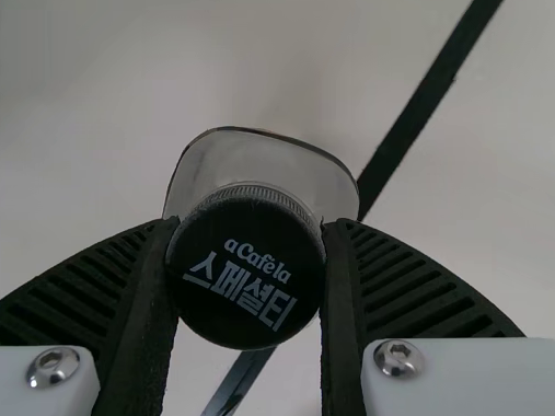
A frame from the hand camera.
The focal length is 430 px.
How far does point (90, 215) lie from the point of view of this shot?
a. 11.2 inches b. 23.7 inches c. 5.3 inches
a
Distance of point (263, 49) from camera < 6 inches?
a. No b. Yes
a
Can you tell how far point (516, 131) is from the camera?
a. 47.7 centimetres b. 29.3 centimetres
b
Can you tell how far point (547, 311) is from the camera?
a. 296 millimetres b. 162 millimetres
a
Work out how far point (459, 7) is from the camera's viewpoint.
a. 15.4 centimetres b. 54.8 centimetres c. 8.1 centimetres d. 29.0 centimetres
d
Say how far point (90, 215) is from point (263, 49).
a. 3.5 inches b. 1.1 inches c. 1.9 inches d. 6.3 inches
d
